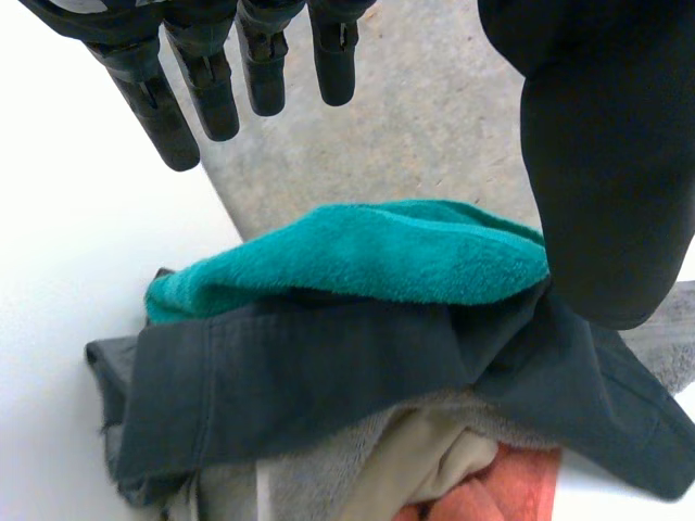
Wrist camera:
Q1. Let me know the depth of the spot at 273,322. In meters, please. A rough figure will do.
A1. 0.23 m

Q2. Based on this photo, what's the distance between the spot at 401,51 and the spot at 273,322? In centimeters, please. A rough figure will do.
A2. 50 cm

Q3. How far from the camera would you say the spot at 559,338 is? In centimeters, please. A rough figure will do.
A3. 25 cm

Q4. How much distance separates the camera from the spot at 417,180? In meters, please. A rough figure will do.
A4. 0.64 m

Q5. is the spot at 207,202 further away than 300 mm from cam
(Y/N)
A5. Y

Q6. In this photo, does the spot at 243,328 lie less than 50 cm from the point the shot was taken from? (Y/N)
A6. Y

